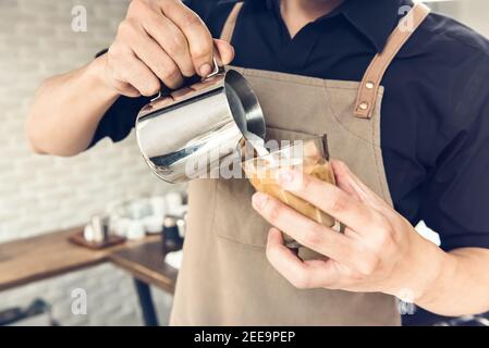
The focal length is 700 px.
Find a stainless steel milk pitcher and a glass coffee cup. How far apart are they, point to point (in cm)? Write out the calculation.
Stainless steel milk pitcher: at (198, 126), depth ≈ 60.6 cm
Glass coffee cup: at (297, 161), depth ≈ 55.0 cm
Difference in the image plane ≈ 8.7 cm
Depth difference = 60.6 − 55.0 = 5.6 cm
Total distance = √(difference in the image plane² + depth difference²) = √(8.7² + 5.6²) = 10.3 cm
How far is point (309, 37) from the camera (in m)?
0.689
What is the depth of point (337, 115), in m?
0.667
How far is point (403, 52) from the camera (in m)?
0.651
